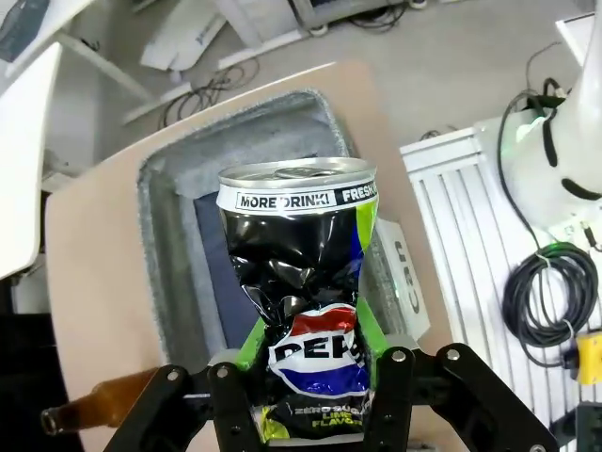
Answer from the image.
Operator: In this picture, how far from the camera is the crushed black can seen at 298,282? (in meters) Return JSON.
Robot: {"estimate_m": 0.115}
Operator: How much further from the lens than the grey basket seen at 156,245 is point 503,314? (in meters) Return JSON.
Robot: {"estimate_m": 0.086}
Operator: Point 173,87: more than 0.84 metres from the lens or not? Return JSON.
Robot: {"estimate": true}
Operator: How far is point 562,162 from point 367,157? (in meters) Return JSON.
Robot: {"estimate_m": 0.221}
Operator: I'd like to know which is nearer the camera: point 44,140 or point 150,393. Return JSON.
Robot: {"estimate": "point 150,393"}
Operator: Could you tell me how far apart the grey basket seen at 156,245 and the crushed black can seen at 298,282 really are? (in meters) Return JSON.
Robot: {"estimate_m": 0.265}
